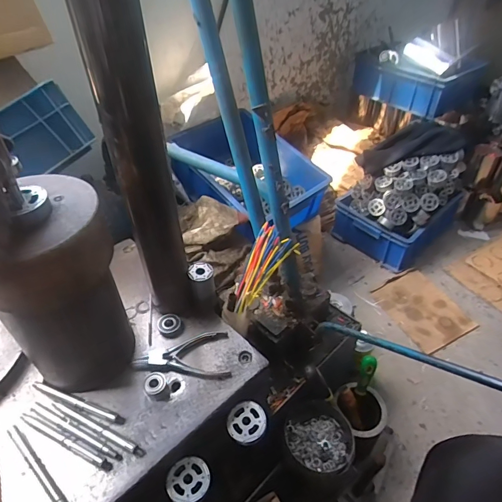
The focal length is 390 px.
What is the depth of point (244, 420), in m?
0.511
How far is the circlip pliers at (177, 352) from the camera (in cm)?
55.4
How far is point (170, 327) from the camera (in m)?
0.586
